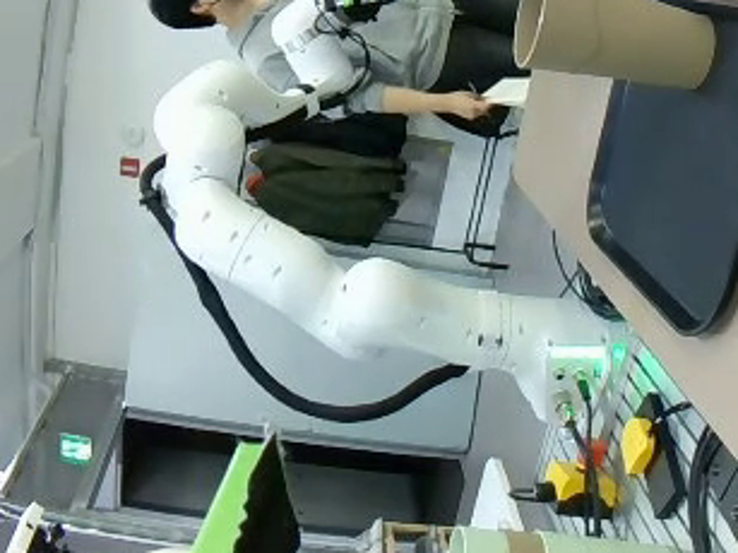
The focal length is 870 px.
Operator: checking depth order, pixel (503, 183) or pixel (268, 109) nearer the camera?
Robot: Pixel (268, 109)
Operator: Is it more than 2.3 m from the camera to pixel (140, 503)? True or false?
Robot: True
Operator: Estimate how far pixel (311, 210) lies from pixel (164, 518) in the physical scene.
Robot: 2.1 m
